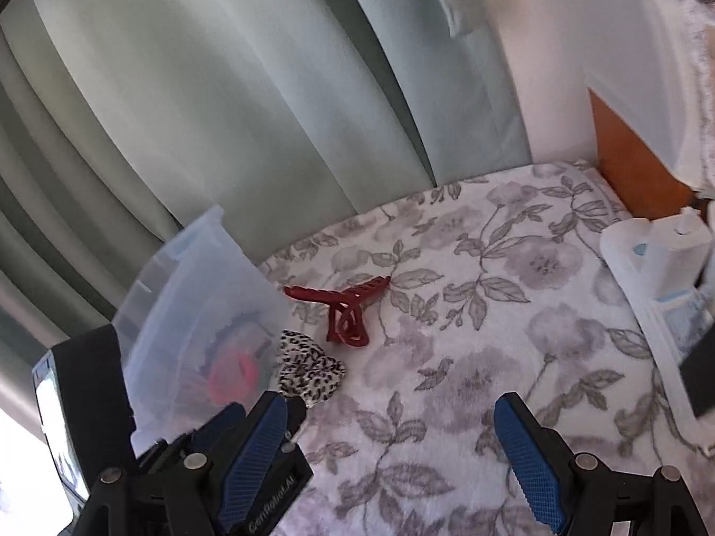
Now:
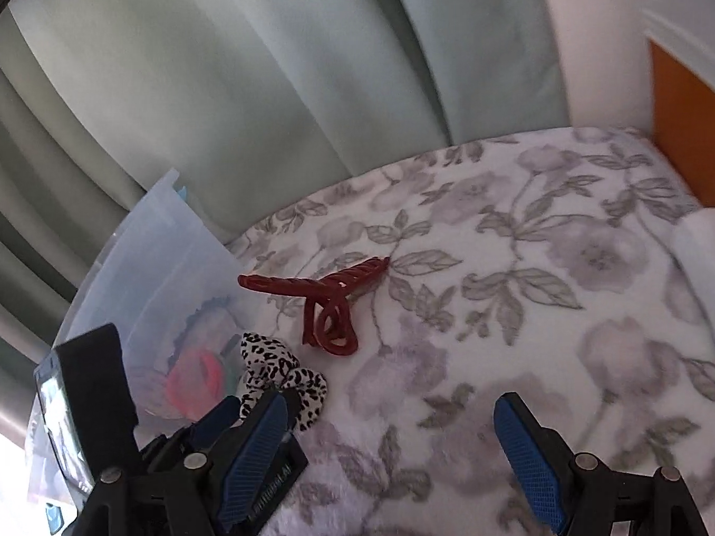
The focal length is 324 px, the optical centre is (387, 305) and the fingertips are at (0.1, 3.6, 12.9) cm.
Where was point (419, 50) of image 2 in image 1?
[409, 112]
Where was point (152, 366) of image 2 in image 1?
[193, 369]
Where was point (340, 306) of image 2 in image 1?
[355, 311]
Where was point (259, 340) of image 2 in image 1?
[295, 334]
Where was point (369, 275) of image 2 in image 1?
[375, 289]
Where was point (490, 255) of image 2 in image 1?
[463, 270]
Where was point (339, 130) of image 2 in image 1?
[346, 176]
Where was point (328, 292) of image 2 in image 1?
[347, 300]
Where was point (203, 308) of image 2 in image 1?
[233, 323]
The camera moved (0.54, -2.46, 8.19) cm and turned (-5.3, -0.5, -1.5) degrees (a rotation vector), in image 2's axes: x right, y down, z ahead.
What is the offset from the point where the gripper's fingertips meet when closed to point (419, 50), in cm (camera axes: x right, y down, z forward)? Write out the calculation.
In image 1: (409, 112)
Lens distortion: too large to triangulate
Estimated depth ~ 20.5 cm
Right of the camera ~ 2.7 cm
Down from the camera ~ -21.1 cm
From the fingertips = (right, down, depth) - fingertips = (2.7, -21.1, 20.5) - (0.1, 3.6, 12.9) = (2.6, -24.7, 7.6) cm
If I closed now, would that point be between the fingertips? no
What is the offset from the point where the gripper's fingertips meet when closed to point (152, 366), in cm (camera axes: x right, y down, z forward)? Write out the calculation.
In image 1: (193, 369)
Lens distortion: too large to triangulate
Estimated depth ~ 19.0 cm
Right of the camera ~ -17.4 cm
Down from the camera ~ 4.5 cm
From the fingertips = (right, down, depth) - fingertips = (-17.4, 4.5, 19.0) - (0.1, 3.6, 12.9) = (-17.5, 0.9, 6.1) cm
If I closed now, would that point be between the fingertips? no
